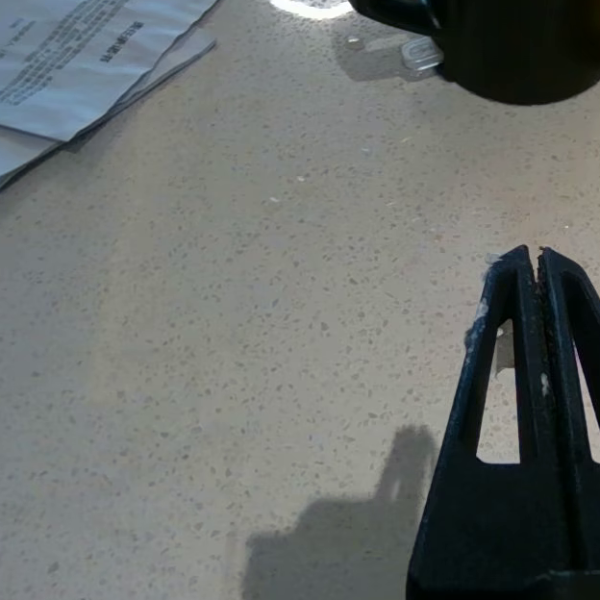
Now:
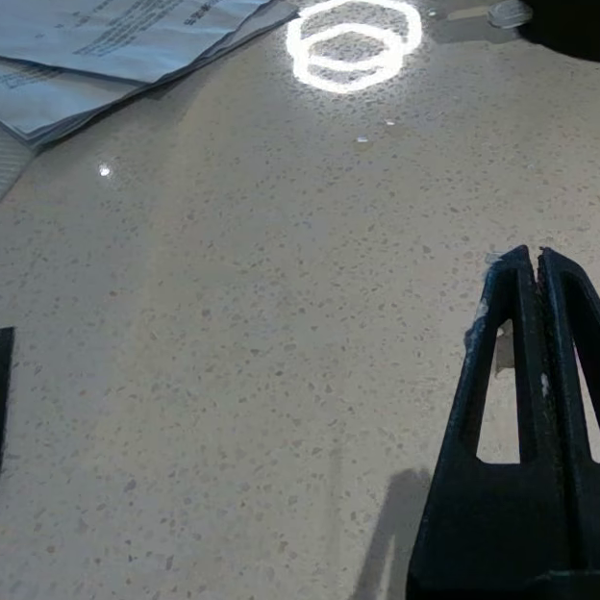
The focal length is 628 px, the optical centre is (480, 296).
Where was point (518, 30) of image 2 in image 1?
[431, 69]
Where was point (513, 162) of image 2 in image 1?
[414, 227]
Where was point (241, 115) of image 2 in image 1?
[156, 172]
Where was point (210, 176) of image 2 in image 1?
[125, 244]
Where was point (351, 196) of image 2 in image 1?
[258, 266]
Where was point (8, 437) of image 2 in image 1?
out of view
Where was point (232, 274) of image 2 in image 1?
[144, 353]
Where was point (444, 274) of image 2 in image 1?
[339, 353]
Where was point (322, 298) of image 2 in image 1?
[226, 379]
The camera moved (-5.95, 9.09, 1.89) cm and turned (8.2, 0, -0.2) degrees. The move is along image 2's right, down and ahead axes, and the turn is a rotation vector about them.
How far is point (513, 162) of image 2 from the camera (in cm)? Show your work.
Match in image 1: (414, 227)
Lens distortion: small
Corrected for the turn = (414, 227) rotated by (-8.2, 0, 0.2) degrees = (414, 317)
Disparity in y = 317 − 162 = 155 px
Pixels from centre = 317 − 296 = 21 px
Depth = (focal length × move down − pixels from centre × move ahead) / disparity = (628 × 9.09 − 21 × 1.89) / 155 = (5708.52 − 39.69) / 155 = 5668.83 / 155 = 36.6 cm
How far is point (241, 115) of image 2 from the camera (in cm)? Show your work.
Match in image 1: (156, 172)
Lens distortion: small
Corrected for the turn = (156, 172) rotated by (-8.2, 0, 0.2) degrees = (162, 262)
Disparity in y = 262 − 115 = 147 px
Pixels from centre = 262 − 296 = -34 px
Depth = (focal length × move down − pixels from centre × move ahead) / disparity = (628 × 9.09 − (-34) × 1.89) / 147 = (5708.52 − (-64.26)) / 147 = 5772.78 / 147 = 39.3 cm
